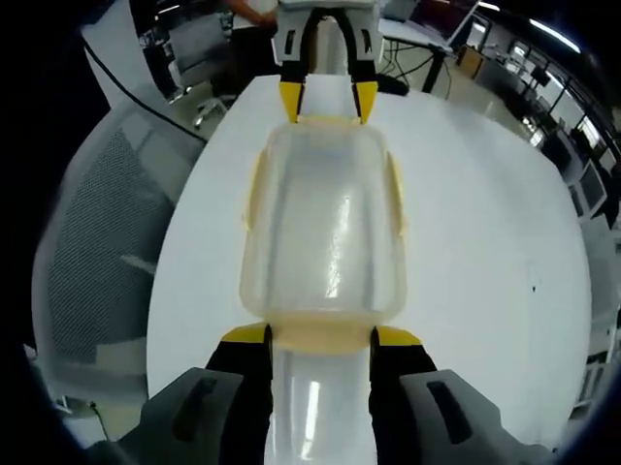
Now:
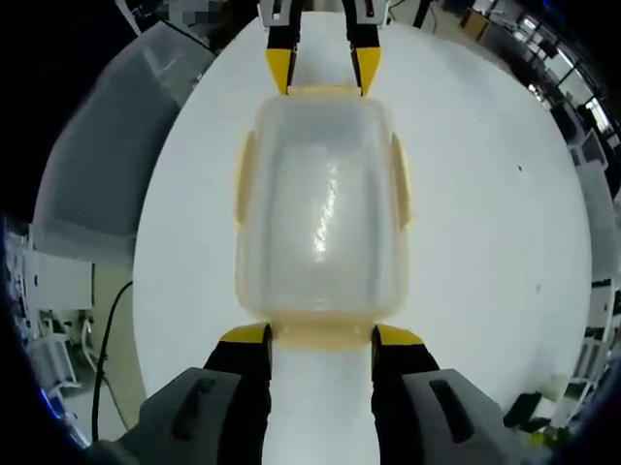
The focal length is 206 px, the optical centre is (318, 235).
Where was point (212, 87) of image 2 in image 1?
[199, 212]
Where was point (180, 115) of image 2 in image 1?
[165, 249]
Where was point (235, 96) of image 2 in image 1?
[226, 241]
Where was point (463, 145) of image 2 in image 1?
[483, 298]
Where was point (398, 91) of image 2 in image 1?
[425, 236]
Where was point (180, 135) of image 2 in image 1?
[169, 284]
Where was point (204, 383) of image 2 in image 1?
on the gripper
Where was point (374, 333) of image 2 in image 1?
on the gripper
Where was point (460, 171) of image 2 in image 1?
[473, 335]
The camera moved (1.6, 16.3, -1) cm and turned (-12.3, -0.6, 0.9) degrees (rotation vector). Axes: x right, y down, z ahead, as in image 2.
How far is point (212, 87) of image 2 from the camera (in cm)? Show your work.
Match in image 1: (199, 212)
Lens distortion: too large to triangulate
Depth ≈ 23.8 cm
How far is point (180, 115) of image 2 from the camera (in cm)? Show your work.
Match in image 1: (165, 249)
Lens distortion: too large to triangulate
Depth ≈ 22.8 cm
